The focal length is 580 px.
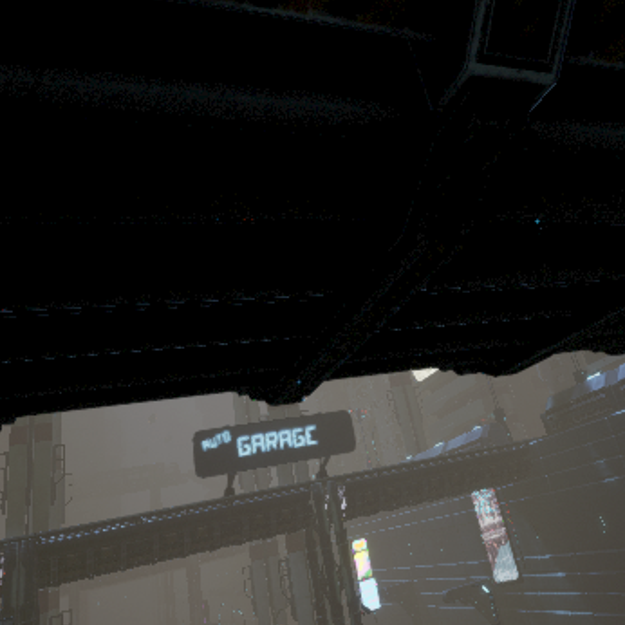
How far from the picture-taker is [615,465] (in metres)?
28.8

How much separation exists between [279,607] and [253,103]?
169ft

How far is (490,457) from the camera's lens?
1332 inches

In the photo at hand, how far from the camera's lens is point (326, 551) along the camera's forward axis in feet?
98.6

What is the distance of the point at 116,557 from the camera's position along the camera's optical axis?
1082 inches

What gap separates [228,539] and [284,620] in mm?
22305

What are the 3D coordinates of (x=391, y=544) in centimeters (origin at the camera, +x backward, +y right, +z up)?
(-5438, 745, -2044)

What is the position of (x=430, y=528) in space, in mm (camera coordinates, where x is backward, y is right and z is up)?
(-46909, 9575, -16553)

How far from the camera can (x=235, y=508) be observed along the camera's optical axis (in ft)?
95.4

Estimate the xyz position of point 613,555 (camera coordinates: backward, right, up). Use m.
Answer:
(-29.52, 15.30, -12.05)

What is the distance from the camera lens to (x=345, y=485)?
3093cm

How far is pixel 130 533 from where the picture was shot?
90.7 feet

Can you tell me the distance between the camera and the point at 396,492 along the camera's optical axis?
31.8 metres

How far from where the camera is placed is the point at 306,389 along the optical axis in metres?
2.72
